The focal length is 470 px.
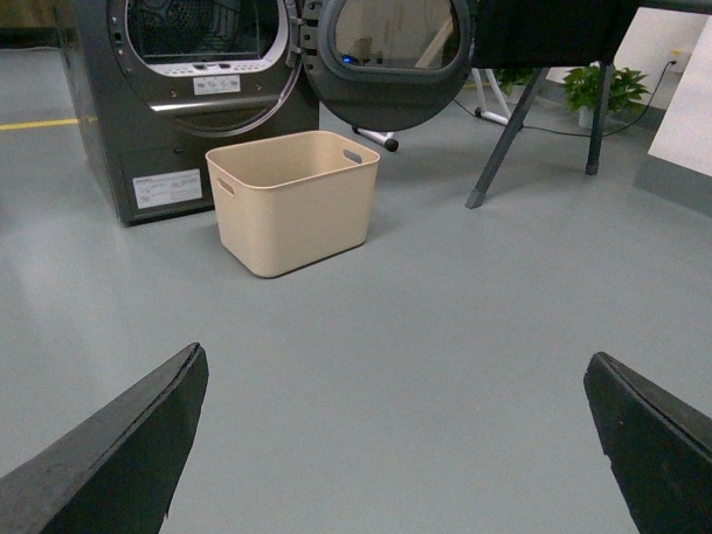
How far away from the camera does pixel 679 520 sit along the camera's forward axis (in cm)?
7.5

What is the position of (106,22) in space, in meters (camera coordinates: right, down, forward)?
(-0.539, -0.529, 1.005)

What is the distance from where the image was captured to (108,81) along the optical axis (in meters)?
1.053

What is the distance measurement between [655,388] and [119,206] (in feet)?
4.272

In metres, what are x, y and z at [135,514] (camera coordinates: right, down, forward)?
(-0.036, 0.040, 0.074)

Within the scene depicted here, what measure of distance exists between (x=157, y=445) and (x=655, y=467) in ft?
0.283

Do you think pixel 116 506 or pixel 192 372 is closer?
pixel 116 506

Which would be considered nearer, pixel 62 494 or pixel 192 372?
pixel 62 494

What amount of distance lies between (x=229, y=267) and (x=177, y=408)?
108.9 centimetres

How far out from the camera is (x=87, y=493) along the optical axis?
0.200 ft

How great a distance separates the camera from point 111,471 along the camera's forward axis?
0.066 meters

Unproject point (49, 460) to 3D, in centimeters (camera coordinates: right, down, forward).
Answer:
(-4.4, 2.8, 6.5)

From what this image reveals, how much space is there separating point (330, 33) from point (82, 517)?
4.180 ft

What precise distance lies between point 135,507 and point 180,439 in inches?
0.61

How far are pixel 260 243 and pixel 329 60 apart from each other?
0.514 meters

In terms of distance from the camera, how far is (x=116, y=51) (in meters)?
1.036

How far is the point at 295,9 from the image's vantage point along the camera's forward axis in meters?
1.183

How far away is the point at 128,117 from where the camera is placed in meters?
1.109

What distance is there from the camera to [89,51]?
1.014 meters

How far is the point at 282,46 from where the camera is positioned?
121.4 centimetres
